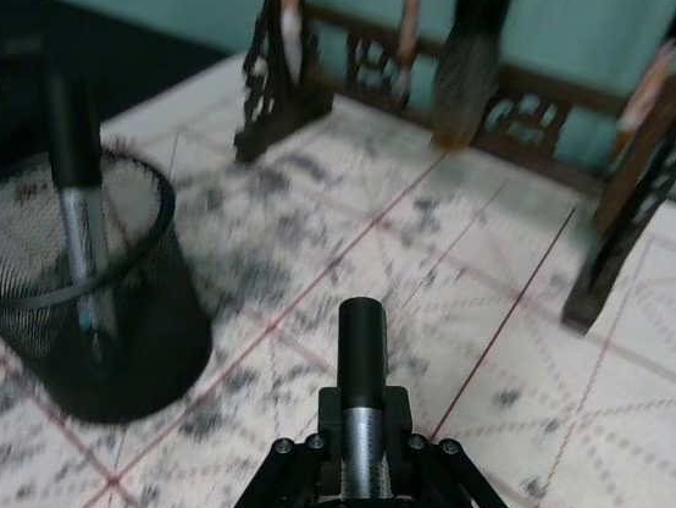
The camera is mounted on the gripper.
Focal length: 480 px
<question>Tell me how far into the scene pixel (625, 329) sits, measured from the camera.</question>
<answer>0.240 m from the camera.</answer>
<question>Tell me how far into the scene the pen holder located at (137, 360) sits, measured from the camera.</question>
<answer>0.200 m from the camera.</answer>
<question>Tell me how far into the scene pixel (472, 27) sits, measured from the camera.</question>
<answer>0.221 m from the camera.</answer>
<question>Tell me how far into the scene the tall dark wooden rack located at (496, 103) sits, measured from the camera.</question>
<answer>0.262 m from the camera.</answer>
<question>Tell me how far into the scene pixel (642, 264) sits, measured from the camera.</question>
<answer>0.268 m from the camera.</answer>
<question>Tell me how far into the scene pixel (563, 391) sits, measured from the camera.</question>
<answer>0.219 m from the camera.</answer>
